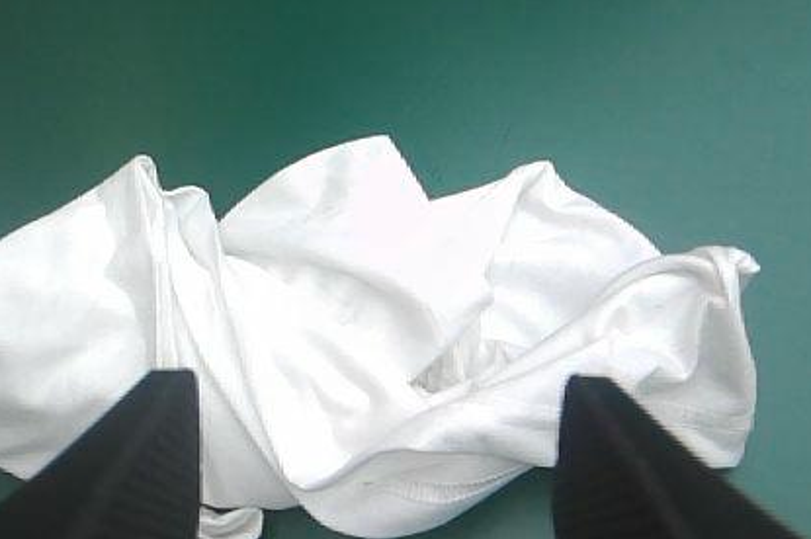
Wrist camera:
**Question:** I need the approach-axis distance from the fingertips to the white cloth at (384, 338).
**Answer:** Something like 19.2 cm.

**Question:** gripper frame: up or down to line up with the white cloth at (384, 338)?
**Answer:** Shift down.

